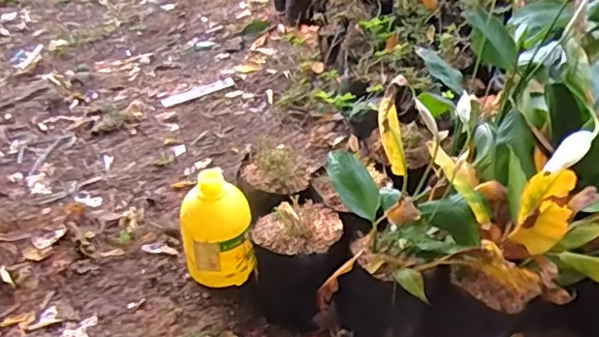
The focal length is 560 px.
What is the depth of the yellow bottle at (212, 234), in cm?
102.8
